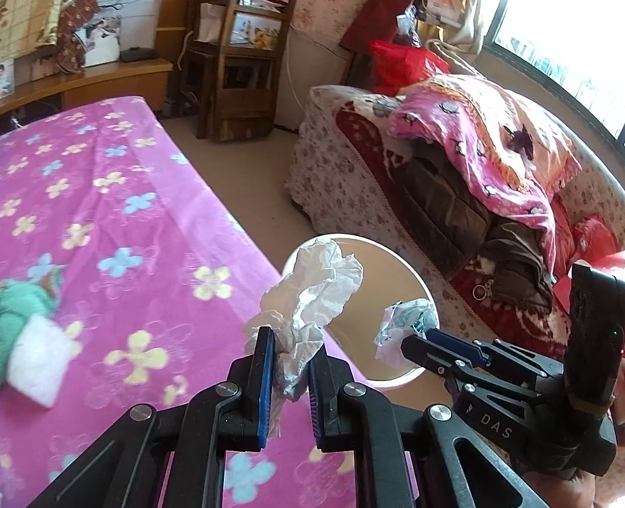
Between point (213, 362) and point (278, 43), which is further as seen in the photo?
point (278, 43)

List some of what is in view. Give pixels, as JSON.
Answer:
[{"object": "green cloth", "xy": [6, 323]}, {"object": "crumpled white tissue", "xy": [315, 287]}]

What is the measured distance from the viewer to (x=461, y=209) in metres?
0.587

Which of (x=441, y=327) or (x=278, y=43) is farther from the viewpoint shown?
(x=278, y=43)

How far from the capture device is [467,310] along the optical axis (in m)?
0.605

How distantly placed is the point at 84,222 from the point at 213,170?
0.979m

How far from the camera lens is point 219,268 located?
10.08 inches

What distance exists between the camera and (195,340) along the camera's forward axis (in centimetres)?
20.0

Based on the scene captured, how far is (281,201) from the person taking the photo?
43.87 inches

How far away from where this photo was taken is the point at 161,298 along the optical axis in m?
0.213

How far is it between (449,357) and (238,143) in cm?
145.4

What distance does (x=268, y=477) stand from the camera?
14.6 centimetres

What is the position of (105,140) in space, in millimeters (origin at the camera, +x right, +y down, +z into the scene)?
(-344, -201, 351)

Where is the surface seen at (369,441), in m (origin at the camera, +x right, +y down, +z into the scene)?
(0.015, 0.044, 0.054)

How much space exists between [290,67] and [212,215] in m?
1.427

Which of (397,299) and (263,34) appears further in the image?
(263,34)

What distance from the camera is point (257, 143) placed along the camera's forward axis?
1424mm

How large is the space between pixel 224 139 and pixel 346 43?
873mm
